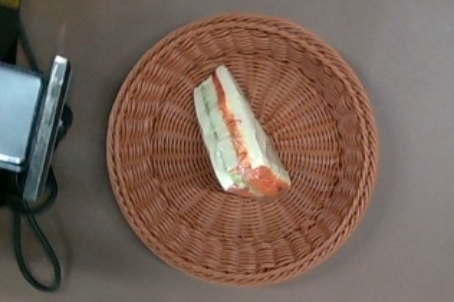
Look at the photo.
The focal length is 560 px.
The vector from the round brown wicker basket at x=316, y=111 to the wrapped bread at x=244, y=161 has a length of 14.0 centimetres.
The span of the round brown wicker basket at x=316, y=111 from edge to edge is 28.9 centimetres.
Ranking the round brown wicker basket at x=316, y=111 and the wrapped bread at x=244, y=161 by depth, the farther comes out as the round brown wicker basket.
